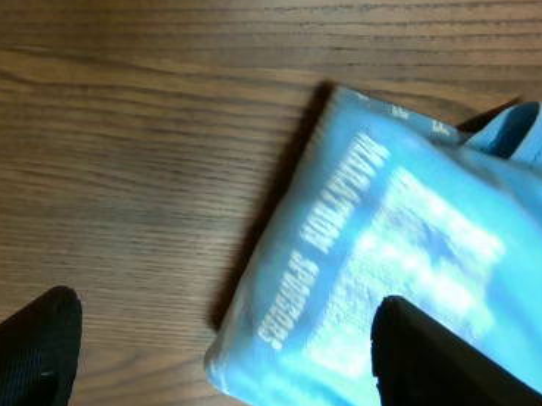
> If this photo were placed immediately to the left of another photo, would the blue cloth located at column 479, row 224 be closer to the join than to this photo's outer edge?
Yes.
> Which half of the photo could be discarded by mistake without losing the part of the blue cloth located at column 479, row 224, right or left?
Left.
